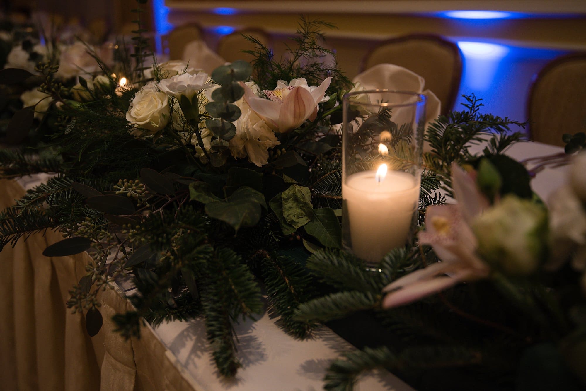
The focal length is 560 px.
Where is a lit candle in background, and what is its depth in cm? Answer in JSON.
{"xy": [380, 209], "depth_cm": 58.3}
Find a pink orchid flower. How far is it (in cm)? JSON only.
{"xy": [445, 246], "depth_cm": 45.1}
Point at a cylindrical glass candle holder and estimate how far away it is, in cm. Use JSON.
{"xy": [380, 170], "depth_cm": 59.4}
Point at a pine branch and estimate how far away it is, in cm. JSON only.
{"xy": [336, 305], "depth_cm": 52.9}
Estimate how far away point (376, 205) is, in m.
0.582
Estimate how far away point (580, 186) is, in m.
0.396
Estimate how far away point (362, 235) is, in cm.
60.3
